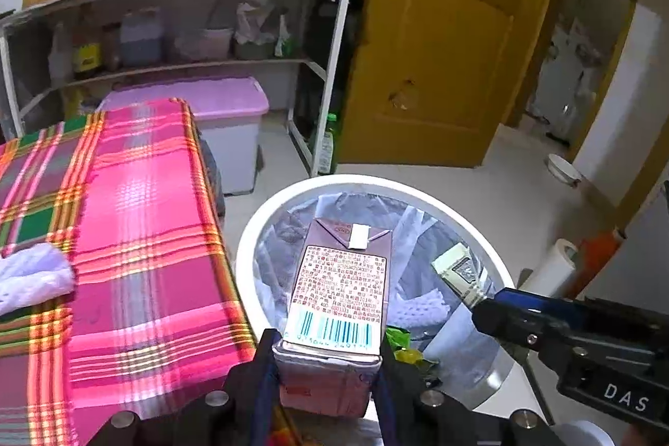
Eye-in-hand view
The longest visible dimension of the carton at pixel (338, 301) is 8.3cm.
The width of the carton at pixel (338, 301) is 3.3cm.
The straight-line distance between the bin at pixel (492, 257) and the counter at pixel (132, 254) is 30.4cm.
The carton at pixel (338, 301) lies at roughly 10.9cm from the camera.
